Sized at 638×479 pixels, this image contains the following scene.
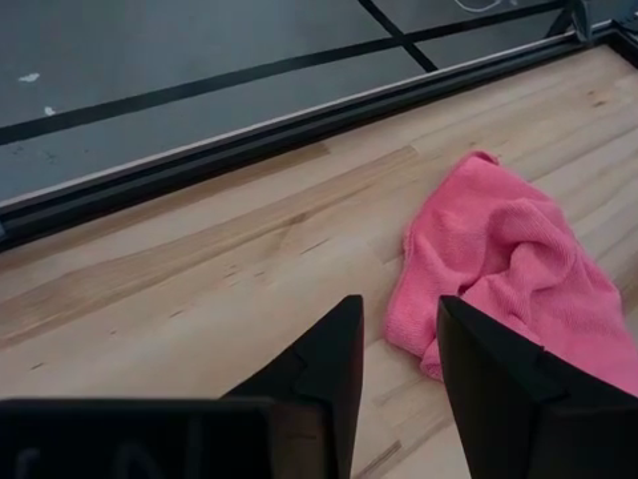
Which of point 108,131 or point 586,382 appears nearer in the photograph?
point 586,382

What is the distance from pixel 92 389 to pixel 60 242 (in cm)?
10.7

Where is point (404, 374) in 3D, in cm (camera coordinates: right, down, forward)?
(5.9, 9.3, 29.0)

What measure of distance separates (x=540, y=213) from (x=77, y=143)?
1.44 metres

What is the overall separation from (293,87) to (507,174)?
1434 millimetres

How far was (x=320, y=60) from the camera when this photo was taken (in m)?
1.79

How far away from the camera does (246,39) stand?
178.7 centimetres

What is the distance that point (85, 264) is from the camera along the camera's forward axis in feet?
1.00

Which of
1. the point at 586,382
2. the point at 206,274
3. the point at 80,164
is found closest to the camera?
the point at 586,382

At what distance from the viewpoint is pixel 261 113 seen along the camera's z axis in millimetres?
1589

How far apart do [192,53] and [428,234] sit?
5.336 feet

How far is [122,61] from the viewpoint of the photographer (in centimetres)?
161.4

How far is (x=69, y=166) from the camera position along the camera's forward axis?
1354mm

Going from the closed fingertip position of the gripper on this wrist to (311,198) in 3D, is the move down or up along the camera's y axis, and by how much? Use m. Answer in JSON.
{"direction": "up", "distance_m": 0.054}

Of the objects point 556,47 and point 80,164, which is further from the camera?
point 80,164

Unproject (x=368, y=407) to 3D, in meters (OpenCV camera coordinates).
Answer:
(0.033, 0.109, 0.276)

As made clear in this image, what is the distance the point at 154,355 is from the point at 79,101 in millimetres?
1481

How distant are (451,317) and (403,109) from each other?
14.96 inches

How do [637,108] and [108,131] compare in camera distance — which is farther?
[108,131]

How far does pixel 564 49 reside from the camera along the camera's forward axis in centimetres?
52.8

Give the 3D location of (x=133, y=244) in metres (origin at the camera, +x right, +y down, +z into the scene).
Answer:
(-0.130, 0.003, 0.318)

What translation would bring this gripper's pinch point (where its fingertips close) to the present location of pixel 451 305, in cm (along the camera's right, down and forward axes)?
(0.9, -0.5, -1.2)

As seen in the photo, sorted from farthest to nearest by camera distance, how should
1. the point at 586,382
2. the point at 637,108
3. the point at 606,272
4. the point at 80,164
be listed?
the point at 80,164 → the point at 637,108 → the point at 606,272 → the point at 586,382

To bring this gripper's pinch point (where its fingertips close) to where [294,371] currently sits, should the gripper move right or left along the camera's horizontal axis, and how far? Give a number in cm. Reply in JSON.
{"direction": "left", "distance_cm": 2.5}

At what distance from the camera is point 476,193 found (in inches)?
14.38

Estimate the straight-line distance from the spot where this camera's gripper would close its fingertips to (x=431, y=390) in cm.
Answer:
20.4

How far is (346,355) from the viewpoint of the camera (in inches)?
2.86
